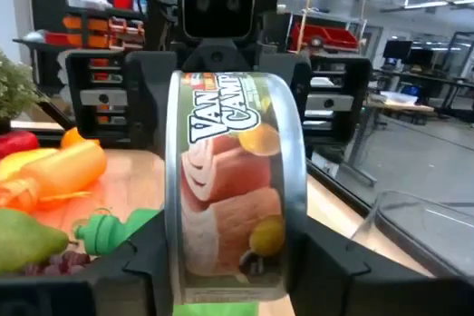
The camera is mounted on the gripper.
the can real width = 1.5 inches
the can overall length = 2.9 inches
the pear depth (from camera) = 11.0 inches
